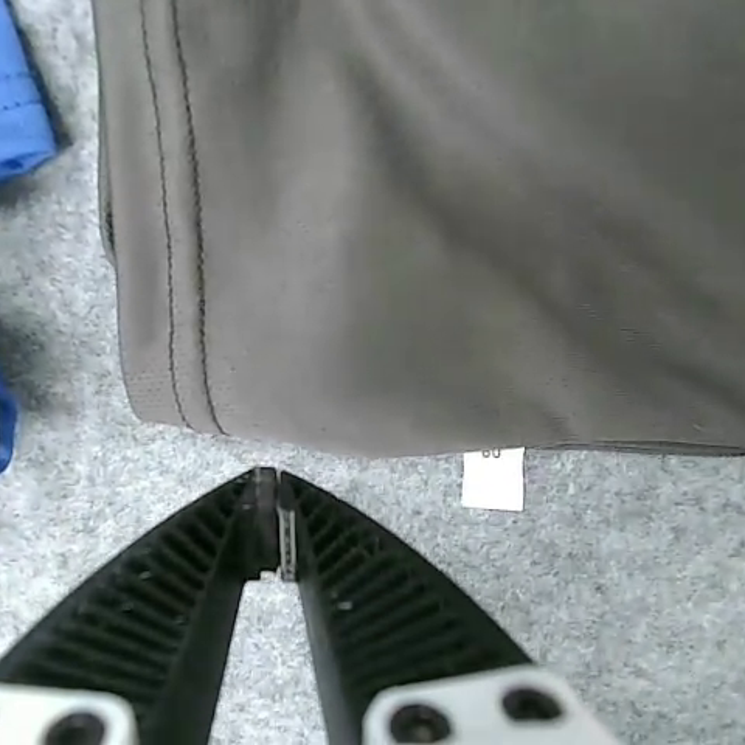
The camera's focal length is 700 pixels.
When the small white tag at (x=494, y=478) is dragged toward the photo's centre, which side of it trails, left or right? right
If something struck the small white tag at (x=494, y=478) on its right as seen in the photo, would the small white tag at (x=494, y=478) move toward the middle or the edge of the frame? the middle
